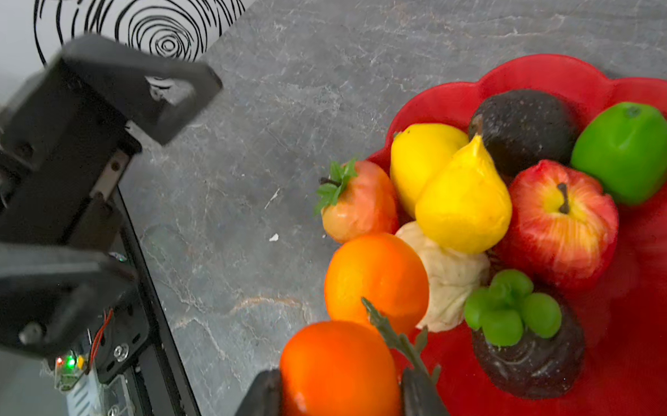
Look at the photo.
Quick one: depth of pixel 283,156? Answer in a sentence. From where the picture was taken, pixel 283,156 is about 42.7 centimetres away.
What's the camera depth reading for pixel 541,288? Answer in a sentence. The depth of pixel 541,288 is 22.9 centimetres.
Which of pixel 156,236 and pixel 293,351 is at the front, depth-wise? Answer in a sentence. In the comparison between pixel 156,236 and pixel 293,351, the closer to the camera is pixel 293,351.
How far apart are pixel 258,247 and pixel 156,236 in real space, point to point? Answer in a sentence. As the crow flies, pixel 258,247 to pixel 156,236 is 15.6 centimetres.
